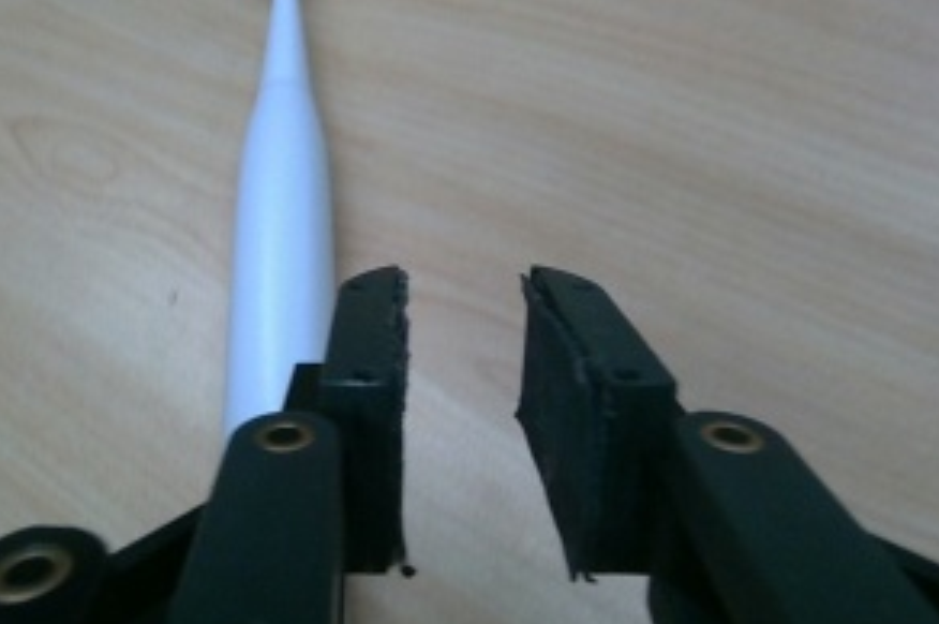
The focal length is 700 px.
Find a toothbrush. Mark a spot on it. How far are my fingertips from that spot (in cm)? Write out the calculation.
Where the fingertips would meet: pixel (459, 320), depth ≈ 11.2 cm
Toothbrush: pixel (284, 210), depth ≈ 17.2 cm
Forward = object depth - fingertip depth = 17.2 - 11.2 = 6.0 cm
Right of the fingertips ≈ -3.8 cm
Down from the fingertips ≈ -2.3 cm
Total distance = √(forward² + right² + down²) = √(6.0² + (-3.8)² + (-2.3)²) = 7.5 cm
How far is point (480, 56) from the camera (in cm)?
21.9
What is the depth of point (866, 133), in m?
0.192
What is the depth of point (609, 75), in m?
0.211
